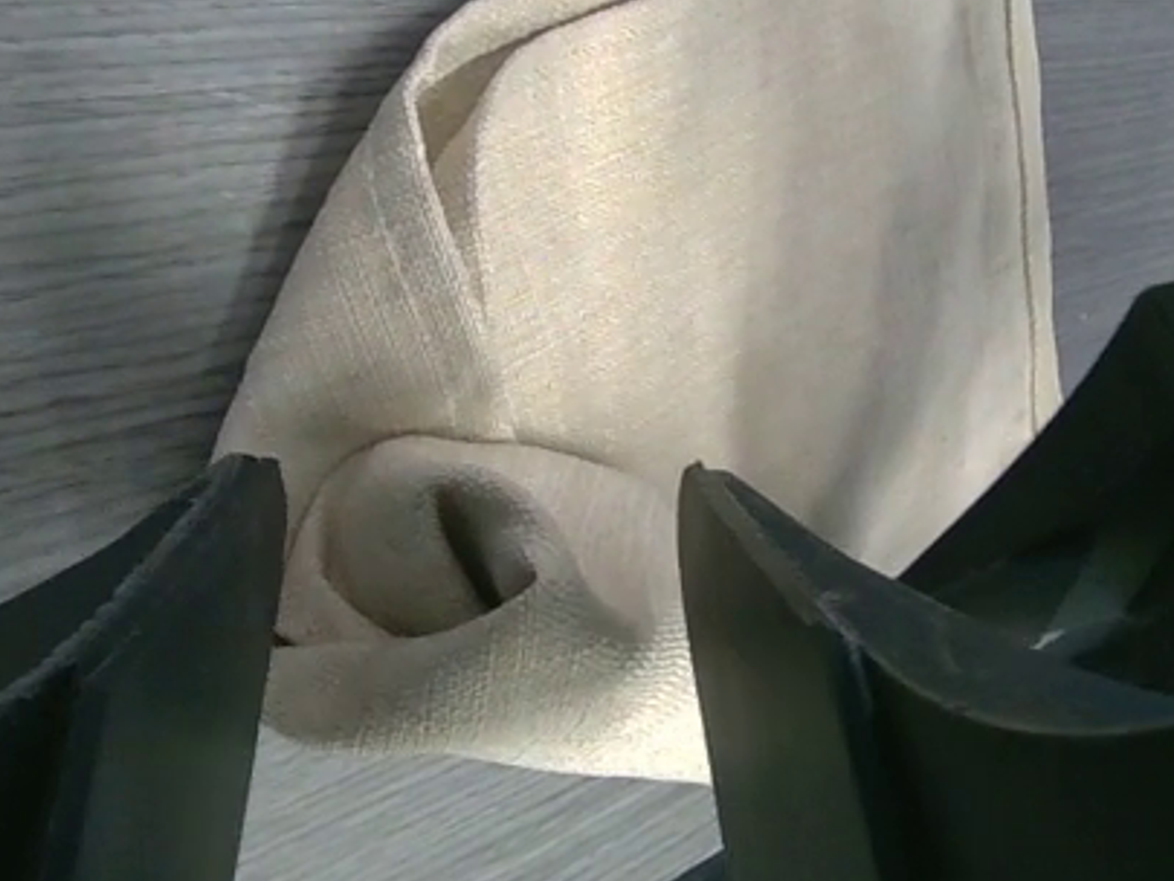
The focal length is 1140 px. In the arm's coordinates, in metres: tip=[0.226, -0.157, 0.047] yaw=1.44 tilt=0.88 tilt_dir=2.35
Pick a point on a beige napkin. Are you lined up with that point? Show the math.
Beige napkin: at (691, 201)
Going straight down, the gripper lands at: (378, 447)
Offset right in the picture ≈ 0.075 m
Offset up in the picture ≈ 0.032 m
Picture right, in the arm's axes = (cos(yaw), sin(yaw)) = (cos(1.44), sin(1.44)) = (0.130, 0.991)
Picture up, in the arm's axes = (-sin(yaw), cos(yaw)) = (-0.991, 0.130)
Move = offset right · picture right + offset up · picture up = 0.075 · (0.130, 0.991) + 0.032 · (-0.991, 0.130) = (-0.022, 0.078) m
Goal = tip + move = (0.226, -0.157) + (-0.022, 0.078) = (0.204, -0.079) m
Length of the move = √((-0.022)² + 0.078²) = 0.081 m
Lined up (within 0.02 m)? 0.081 ≥ 0.02, so no
